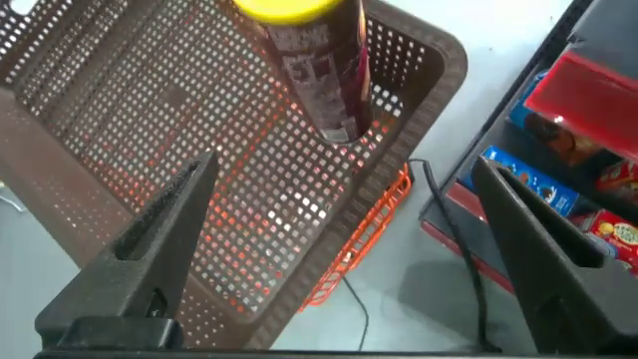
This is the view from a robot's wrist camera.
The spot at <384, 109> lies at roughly 14.2 inches from the camera.
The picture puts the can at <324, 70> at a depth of 8.2 inches.
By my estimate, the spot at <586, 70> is 7.9 inches from the camera.
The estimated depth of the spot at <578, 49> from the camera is 8.0 inches.
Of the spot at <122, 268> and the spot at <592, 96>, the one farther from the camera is the spot at <592, 96>.
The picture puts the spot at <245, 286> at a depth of 14.2 inches.
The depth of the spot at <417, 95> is 13.2 inches.
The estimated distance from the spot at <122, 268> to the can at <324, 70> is 6.7 inches.
